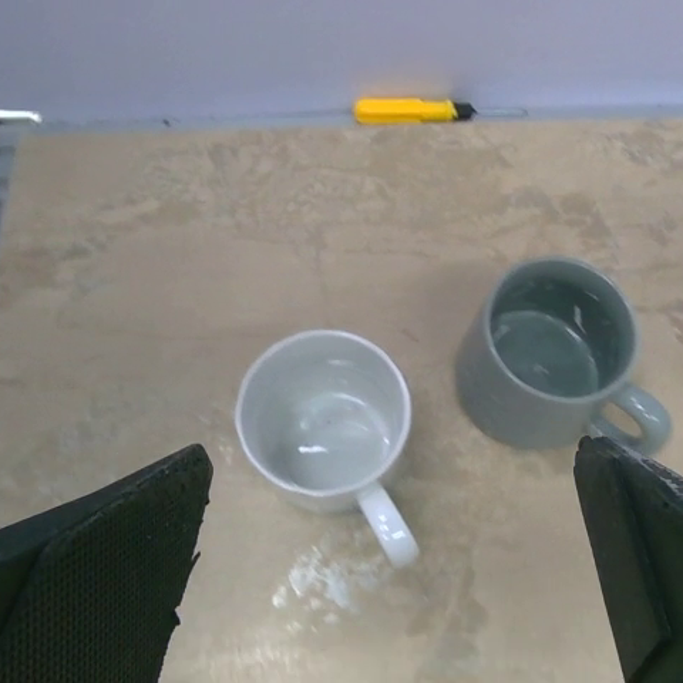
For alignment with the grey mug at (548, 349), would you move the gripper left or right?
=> Right.
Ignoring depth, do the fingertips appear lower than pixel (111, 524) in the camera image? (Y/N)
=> N.
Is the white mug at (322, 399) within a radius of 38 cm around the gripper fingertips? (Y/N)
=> Y.
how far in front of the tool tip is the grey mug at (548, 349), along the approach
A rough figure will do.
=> 0.20 m.
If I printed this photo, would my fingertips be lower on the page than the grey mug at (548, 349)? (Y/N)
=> Y.
